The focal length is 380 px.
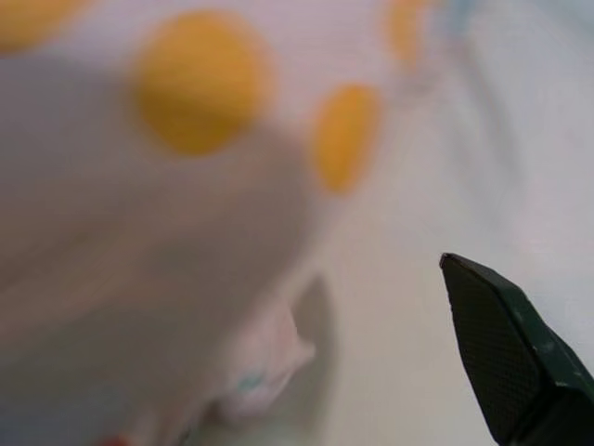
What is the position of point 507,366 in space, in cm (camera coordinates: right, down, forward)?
(4.1, 2.9, 7.4)

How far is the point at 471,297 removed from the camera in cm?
8.8

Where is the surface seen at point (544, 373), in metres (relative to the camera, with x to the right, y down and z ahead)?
(0.042, 0.027, 0.065)

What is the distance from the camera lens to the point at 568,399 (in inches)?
2.46

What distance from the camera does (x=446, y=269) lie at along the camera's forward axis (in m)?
0.103

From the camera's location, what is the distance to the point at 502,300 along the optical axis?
0.078 m

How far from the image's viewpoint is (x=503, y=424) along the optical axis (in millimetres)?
73

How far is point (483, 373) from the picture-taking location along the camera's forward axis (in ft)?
0.266

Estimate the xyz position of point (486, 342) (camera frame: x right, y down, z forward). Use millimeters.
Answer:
(40, 26, 80)

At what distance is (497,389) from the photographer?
76 mm

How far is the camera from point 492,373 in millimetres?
78

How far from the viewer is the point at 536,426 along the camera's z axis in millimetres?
66
